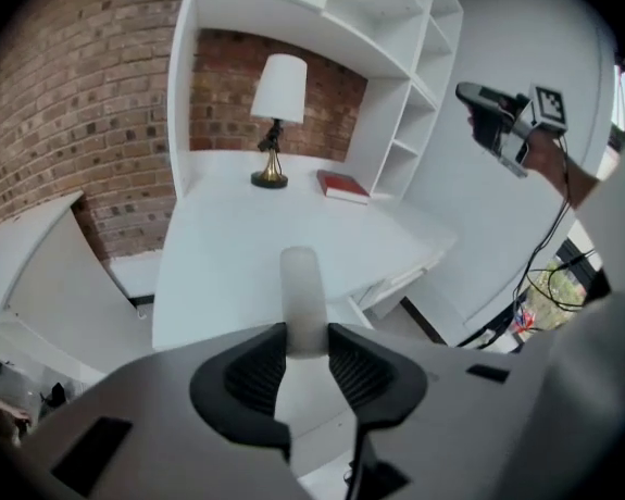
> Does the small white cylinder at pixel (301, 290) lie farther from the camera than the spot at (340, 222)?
no
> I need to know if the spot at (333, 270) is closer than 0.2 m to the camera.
no
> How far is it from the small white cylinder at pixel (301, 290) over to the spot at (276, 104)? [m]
0.46 m
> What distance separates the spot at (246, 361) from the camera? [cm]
7 cm
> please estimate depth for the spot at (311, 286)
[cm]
12 cm
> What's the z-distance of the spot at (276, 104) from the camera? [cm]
33 cm
